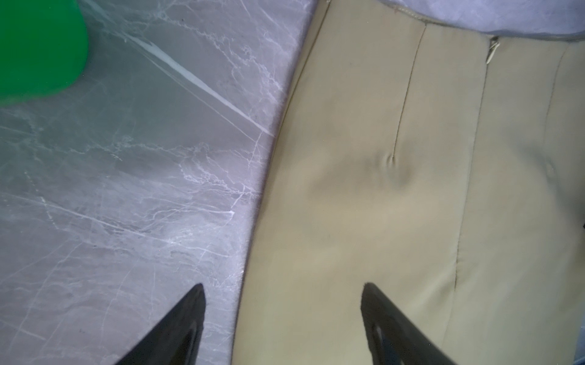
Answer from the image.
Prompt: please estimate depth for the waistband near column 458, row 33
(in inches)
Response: 7

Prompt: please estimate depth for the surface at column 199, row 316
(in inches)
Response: 3

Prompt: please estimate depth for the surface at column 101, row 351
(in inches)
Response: 7

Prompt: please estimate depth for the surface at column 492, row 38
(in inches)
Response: 7

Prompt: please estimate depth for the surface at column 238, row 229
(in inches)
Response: 7

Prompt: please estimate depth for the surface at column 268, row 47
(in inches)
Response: 6

